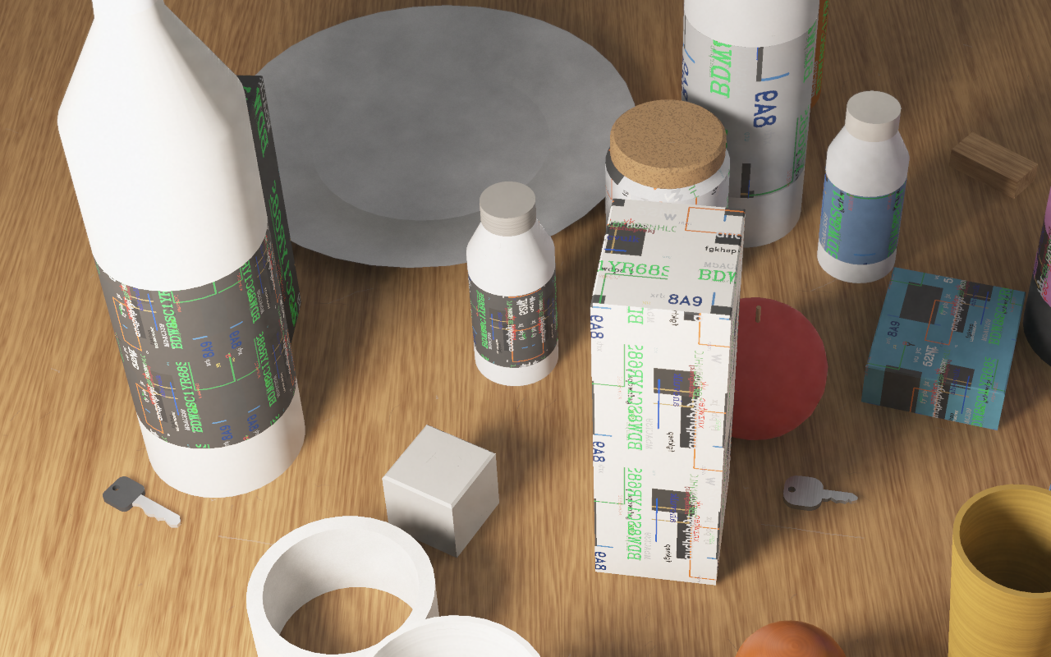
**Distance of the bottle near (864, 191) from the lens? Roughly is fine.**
Approximately 1053 mm.

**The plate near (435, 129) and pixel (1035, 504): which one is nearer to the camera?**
Pretty sure it's pixel (1035, 504).

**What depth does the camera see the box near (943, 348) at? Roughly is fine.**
Its depth is about 1021 mm.

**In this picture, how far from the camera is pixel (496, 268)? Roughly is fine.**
About 995 mm.

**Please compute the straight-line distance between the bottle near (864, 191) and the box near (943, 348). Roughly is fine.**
approx 102 mm

